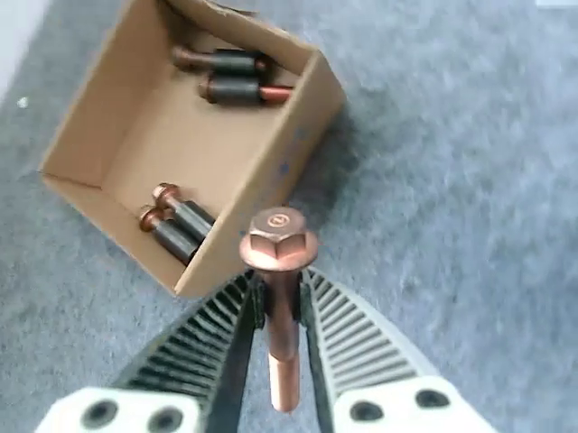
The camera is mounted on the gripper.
Prompt: From the camera's point of view, is the cardboard box at (291, 149) more than 100 millimetres away?
Response: yep

Prompt: Give the depth of the copper bolt at (281, 262) relative to the camera. Measure in millimeters. No need to be exact. Tell me briefly.
Response: It's roughly 113 millimetres from the lens.

Prompt: Tell me how far into the scene the spot at (177, 333) sits, measured from the camera. Measure in millimeters. No need to be exact. Tell me briefly.
Response: Somewhere near 97 millimetres.

Prompt: Between the spot at (299, 164) and the copper bolt at (281, 262), how far is it? Measure in millimeters. No need to be exact. Tell me briefly.
Response: Estimated: 150 millimetres.

Prompt: Need depth of the spot at (299, 164) from the camera. Measure in millimeters. No need to be exact. Tell me briefly.
Response: It's 255 millimetres away.

Prompt: In three-dimensional space, how far apart are the cardboard box at (291, 149) and the spot at (287, 258)? Measure in millimeters. No need to be exact. Tell me briefly.
Response: Roughly 134 millimetres in a straight line.

Prompt: Looking at this photo, what's the depth of the spot at (348, 364)? Measure in millimeters. No need to be exact. Tell me briefly.
Response: It's about 87 millimetres away.

Prompt: Depth reading at the spot at (287, 258)? Measure in millimeters. No need to be exact. Tell me briefly.
Response: 113 millimetres from the camera.

